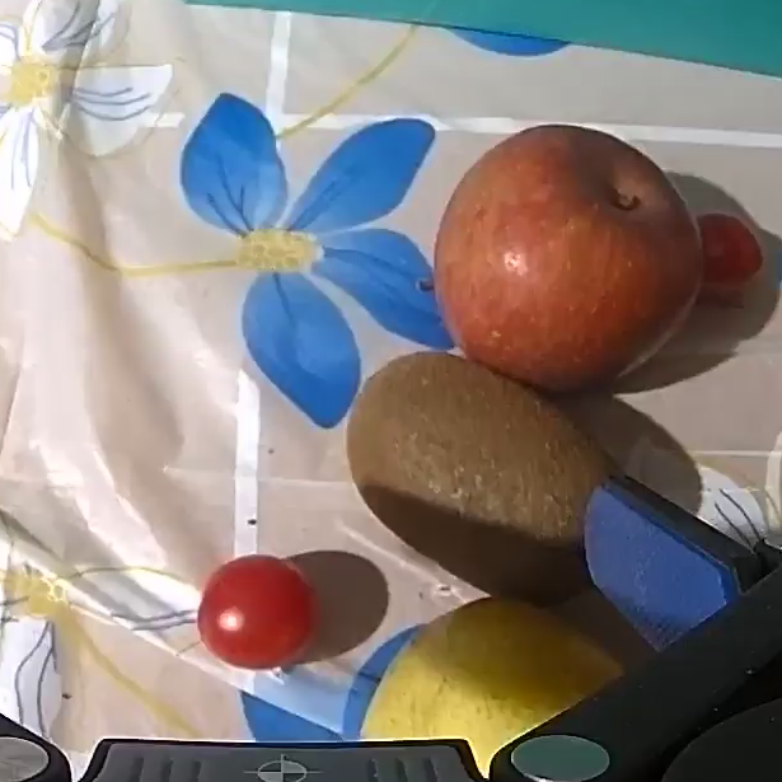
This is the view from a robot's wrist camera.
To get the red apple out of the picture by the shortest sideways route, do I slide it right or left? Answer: right
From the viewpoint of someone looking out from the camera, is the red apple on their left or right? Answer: right
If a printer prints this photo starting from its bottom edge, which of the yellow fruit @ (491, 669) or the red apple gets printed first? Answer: the yellow fruit
